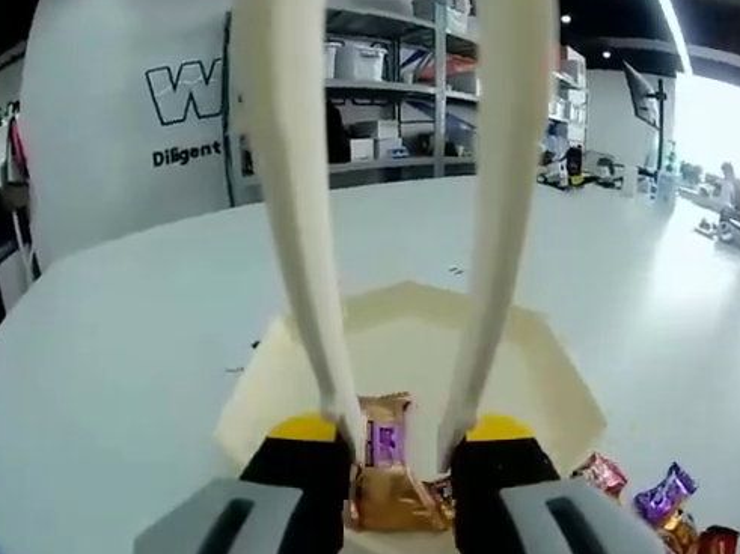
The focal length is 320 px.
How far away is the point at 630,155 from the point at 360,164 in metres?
3.76

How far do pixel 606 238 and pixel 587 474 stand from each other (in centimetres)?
49.9

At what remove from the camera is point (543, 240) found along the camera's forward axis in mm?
447

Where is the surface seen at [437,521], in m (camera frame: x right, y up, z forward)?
(0.025, -0.102, 0.101)

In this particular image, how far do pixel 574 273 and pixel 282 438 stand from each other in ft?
1.26

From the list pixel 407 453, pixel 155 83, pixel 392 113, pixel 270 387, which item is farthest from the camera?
pixel 392 113

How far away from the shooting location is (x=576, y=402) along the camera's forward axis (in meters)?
0.14

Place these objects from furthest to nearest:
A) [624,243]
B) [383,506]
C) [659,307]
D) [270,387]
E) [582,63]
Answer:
[582,63] > [624,243] > [659,307] > [270,387] > [383,506]

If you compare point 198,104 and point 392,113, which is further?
point 392,113

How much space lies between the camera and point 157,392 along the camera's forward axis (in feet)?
0.62

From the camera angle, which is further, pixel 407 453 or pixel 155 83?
pixel 155 83

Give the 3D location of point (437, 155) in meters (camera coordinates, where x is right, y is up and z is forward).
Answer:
(0.487, 0.892, 2.182)

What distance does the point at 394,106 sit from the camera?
247.3 centimetres

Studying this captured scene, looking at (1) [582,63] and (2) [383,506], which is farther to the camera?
(1) [582,63]

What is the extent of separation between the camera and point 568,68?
3012mm

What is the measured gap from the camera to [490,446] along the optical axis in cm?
7.3

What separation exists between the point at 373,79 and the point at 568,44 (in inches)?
143.50

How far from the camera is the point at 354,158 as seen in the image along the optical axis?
2.23m

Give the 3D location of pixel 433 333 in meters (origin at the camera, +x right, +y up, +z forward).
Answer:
(0.048, -0.043, 0.238)

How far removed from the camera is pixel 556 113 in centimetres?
295.6

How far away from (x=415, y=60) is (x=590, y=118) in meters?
3.04

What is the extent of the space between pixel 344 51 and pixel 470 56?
1527 millimetres

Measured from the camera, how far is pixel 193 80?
5.590ft
